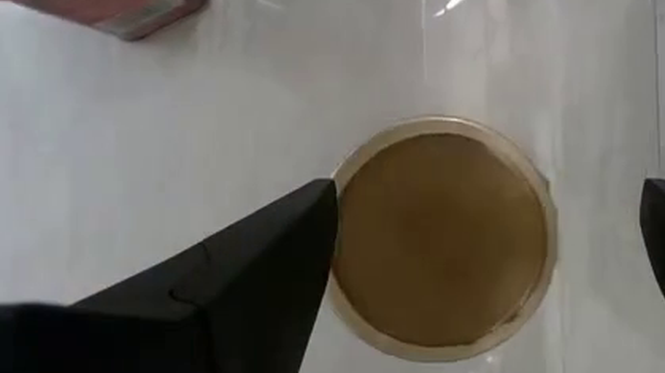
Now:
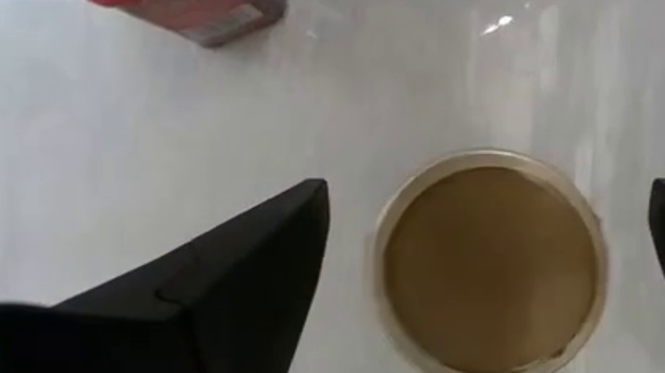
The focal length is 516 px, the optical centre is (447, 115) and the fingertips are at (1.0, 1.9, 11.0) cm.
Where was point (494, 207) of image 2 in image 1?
[442, 175]
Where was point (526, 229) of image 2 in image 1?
[469, 193]
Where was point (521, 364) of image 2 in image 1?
[476, 332]
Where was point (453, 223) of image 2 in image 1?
[400, 192]
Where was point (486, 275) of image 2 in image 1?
[434, 245]
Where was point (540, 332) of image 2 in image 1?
[493, 298]
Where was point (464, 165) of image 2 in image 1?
[409, 133]
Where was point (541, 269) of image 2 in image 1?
[492, 234]
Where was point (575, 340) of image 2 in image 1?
[529, 302]
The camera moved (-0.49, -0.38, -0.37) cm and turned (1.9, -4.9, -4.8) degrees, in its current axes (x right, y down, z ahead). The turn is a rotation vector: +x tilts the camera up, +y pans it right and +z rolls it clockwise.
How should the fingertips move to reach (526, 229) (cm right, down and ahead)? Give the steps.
Same point in image 1: (469, 193)
Lens distortion: small
Corrected for the turn = (469, 193) rotated by (-1.9, 4.9, 4.8) degrees = (506, 215)
Disparity in x = 506 - 526 = -20 px
Pixels from centre = 506 - 447 = 59 px
Depth = (focal length * move right - pixels from centre * move ahead) / disparity = (516 * (-0.49) - 59 * (-0.37)) / (-20) = (-252.84 - (-21.83)) / (-20) = -231.01 / (-20) = 11.6 cm
Right of the camera = (x - centre x) * depth / focal length = (526 - 447) * 11.6 / 516 = 1.8 cm
Down from the camera = (y - centre y) * depth / focal length = (229 - 115) * 11.6 / 516 = 2.6 cm
Offset = (right, down, depth) - fingertips = (1.8, 2.6, 11.6) - (1.0, 1.9, 11.0) = (0.8, 0.7, 0.6) cm
Would closing now pinch that exact spot? yes
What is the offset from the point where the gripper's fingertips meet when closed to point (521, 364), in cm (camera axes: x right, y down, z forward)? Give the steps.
Same point in image 1: (476, 332)
Lens distortion: small
Corrected for the turn = (476, 332) rotated by (-1.9, 4.9, 4.8) degrees = (502, 358)
Disparity in x = 502 - 521 = -19 px
Pixels from centre = 502 - 447 = 55 px
Depth = (focal length * move right - pixels from centre * move ahead) / disparity = (516 * (-0.49) - 55 * (-0.37)) / (-19) = (-252.84 - (-20.35)) / (-19) = -232.49 / (-19) = 12.2 cm
Right of the camera = (x - centre x) * depth / focal length = (521 - 447) * 12.2 / 516 = 1.7 cm
Down from the camera = (y - centre y) * depth / focal length = (364 - 115) * 12.2 / 516 = 5.9 cm
Offset = (right, down, depth) - fingertips = (1.7, 5.9, 12.2) - (1.0, 1.9, 11.0) = (0.7, 4.0, 1.2) cm
Would closing now pinch that exact spot? no
